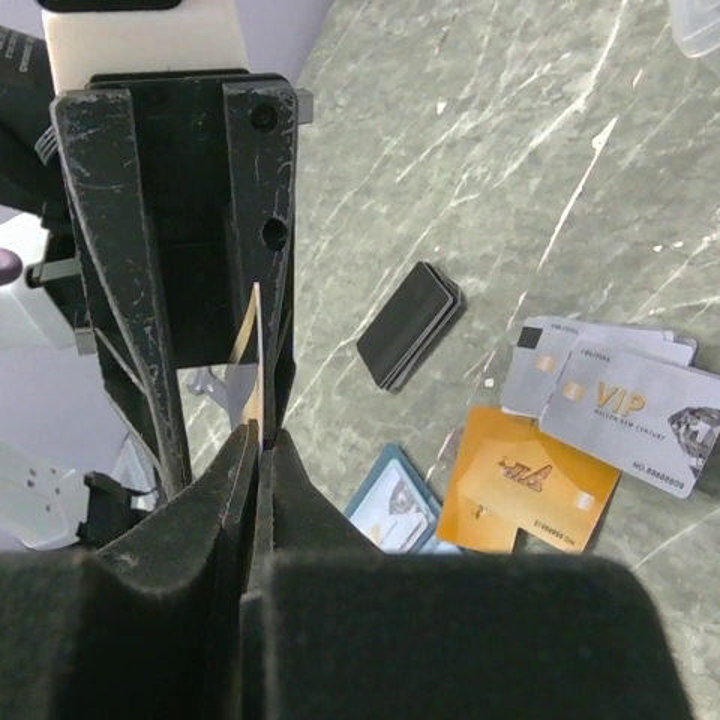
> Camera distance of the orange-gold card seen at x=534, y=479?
Maybe 0.356 m.
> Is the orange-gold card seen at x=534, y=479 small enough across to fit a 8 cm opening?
Yes.
